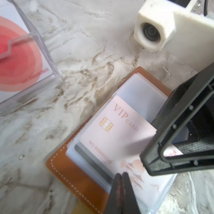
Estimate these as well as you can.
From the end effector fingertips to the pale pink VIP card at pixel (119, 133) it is 4 cm.
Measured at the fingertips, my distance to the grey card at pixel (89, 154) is 3 cm.
